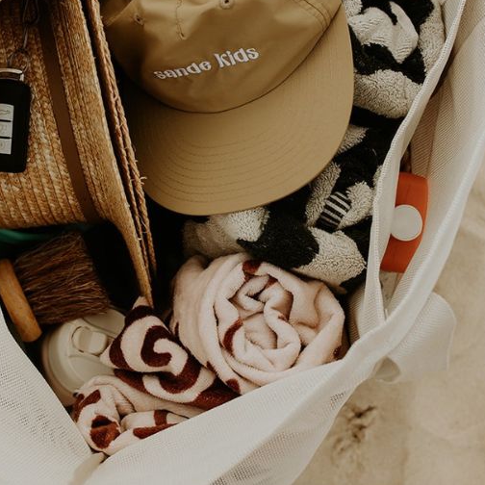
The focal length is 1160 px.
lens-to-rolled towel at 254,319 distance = 88.6 centimeters
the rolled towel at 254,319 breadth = 13.1 centimeters
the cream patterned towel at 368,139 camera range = 93.2 centimeters
